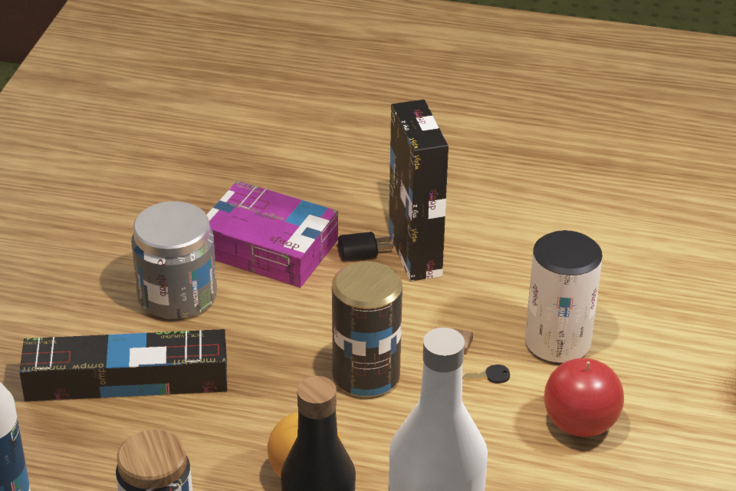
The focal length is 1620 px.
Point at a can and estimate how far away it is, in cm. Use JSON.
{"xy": [563, 295], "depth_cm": 153.7}
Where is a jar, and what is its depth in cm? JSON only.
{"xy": [174, 260], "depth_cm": 159.2}
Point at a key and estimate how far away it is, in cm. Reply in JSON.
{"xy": [491, 374], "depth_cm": 158.0}
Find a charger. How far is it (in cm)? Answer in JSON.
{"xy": [361, 245], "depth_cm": 170.8}
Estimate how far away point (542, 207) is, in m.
1.792
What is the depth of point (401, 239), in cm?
170.0
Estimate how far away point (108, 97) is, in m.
1.955
